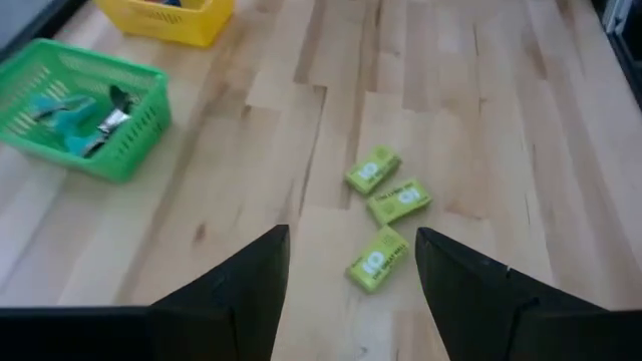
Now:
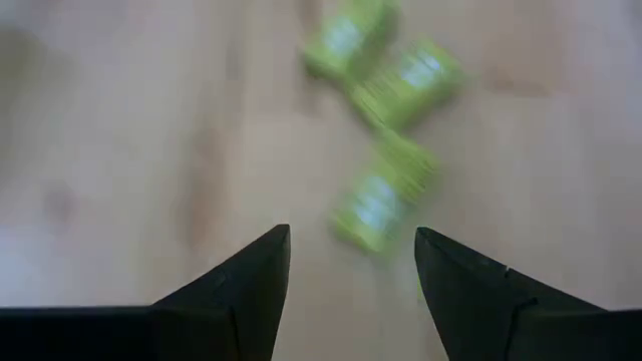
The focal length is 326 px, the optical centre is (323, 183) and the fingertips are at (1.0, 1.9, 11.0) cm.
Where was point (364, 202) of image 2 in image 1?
[368, 261]
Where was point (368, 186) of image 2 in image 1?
[370, 253]
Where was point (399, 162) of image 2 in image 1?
[389, 243]
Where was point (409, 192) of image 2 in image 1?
[394, 260]
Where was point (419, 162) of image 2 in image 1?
[401, 245]
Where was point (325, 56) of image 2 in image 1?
[357, 180]
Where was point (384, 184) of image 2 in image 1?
[379, 253]
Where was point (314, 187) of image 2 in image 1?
[340, 250]
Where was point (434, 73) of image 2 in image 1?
[415, 198]
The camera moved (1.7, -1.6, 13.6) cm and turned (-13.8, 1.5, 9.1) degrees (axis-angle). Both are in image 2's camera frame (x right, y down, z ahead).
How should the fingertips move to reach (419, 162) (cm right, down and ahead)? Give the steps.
Same point in image 1: (401, 245)
Lens distortion: small
Corrected for the turn = (401, 245) rotated by (13.8, -1.5, -9.1) degrees = (394, 154)
Parallax in x = 394 - 419 = -25 px
Pixels from centre = 394 - 323 = 71 px
Depth = (focal length * move right - pixels from centre * move ahead) / parallax = (326 * 1.7 - 71 * 13.6) / (-25) = (554.2 - 965.6) / (-25) = -411.4 / (-25) = 16.5 cm
Right of the camera = (x - centre x) * depth / focal length = (419 - 323) * 16.5 / 326 = 4.9 cm
Down from the camera = (y - centre y) * depth / focal length = (162 - 183) * 16.5 / 326 = -1.1 cm
From the fingertips = (right, down, depth) - fingertips = (4.9, -1.1, 16.5) - (1.0, 1.9, 11.0) = (3.9, -3.0, 5.5) cm
Would closing now pinch that exact spot? no
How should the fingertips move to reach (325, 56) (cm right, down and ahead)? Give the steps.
Same point in image 1: (357, 180)
Lens distortion: small
Corrected for the turn = (357, 180) rotated by (13.8, -1.5, -9.1) degrees = (342, 95)
Parallax in y = 95 - 56 = 39 px
Pixels from centre = 95 - 183 = -88 px
Depth = (focal length * move down - pixels from centre * move ahead) / parallax = (326 * (-1.6) - (-88) * 13.6) / 39 = (-521.6 - (-1196.8)) / 39 = 675.2 / 39 = 17.3 cm
Right of the camera = (x - centre x) * depth / focal length = (325 - 323) * 17.3 / 326 = 0.1 cm
Down from the camera = (y - centre y) * depth / focal length = (56 - 183) * 17.3 / 326 = -6.7 cm
From the fingertips = (right, down, depth) - fingertips = (0.1, -6.7, 17.3) - (1.0, 1.9, 11.0) = (-0.9, -8.6, 6.3) cm
Would closing now pinch that exact spot? no
